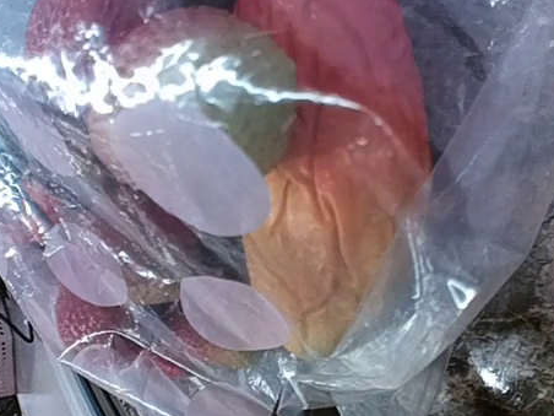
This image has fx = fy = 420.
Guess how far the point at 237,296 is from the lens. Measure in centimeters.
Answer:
roughly 10.2 cm
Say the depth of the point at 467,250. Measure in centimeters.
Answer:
roughly 9.4 cm
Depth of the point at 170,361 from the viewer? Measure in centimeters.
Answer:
roughly 12.4 cm
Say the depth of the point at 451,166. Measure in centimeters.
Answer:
roughly 9.4 cm
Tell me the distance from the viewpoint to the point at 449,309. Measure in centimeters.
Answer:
roughly 9.7 cm
